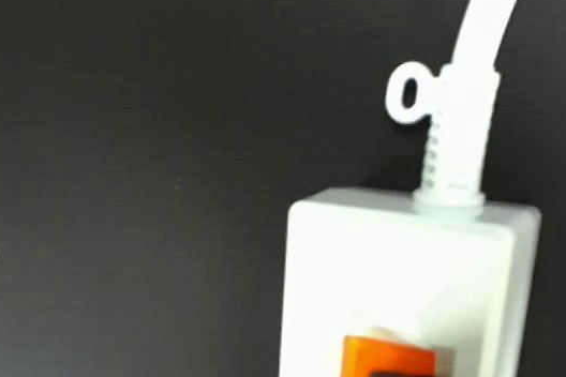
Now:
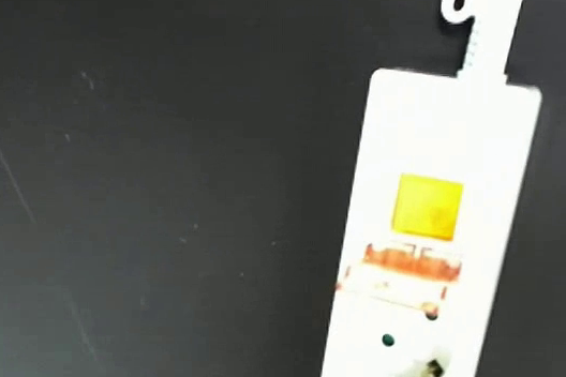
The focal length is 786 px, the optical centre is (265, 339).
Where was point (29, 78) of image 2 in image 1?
out of view
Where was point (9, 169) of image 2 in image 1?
out of view
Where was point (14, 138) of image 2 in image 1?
out of view
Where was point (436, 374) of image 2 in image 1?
out of view
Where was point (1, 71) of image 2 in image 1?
out of view
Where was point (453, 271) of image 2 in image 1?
out of view
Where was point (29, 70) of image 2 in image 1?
out of view
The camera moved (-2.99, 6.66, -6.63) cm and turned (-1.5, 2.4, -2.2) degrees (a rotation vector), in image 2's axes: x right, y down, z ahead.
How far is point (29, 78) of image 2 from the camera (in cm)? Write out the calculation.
In image 1: out of view, so can't triangulate
Depth ≈ 34.5 cm
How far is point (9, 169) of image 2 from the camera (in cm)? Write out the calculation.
In image 1: out of view, so can't triangulate
Depth ≈ 36.5 cm
